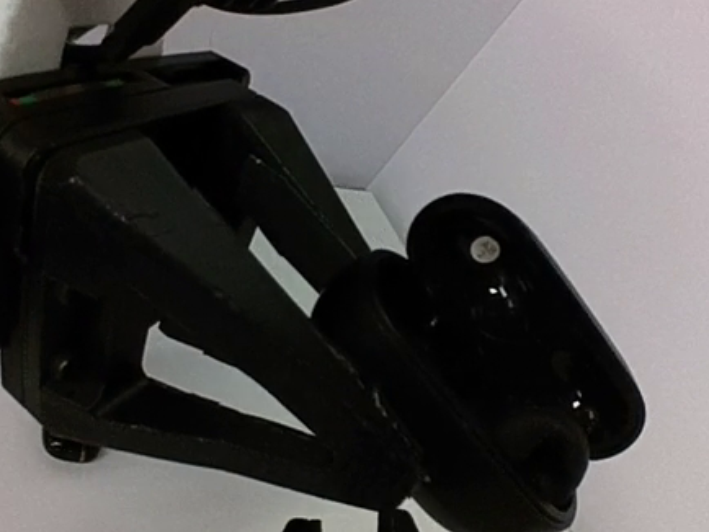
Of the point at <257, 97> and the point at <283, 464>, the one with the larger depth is the point at <257, 97>.
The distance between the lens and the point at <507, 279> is 10.5 cm.
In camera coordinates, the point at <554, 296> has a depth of 10.3 cm.
